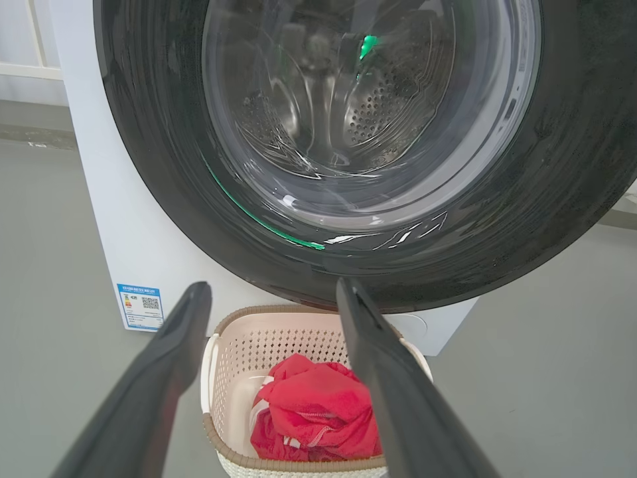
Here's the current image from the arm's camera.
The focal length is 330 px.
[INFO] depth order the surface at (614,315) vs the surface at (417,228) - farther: The surface at (614,315).
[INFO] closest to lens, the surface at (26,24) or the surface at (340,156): The surface at (340,156).
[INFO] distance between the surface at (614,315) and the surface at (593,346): 166 mm.
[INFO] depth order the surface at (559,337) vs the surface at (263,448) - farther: The surface at (559,337).
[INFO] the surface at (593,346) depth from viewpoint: 710 mm.
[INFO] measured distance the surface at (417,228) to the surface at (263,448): 324 mm.
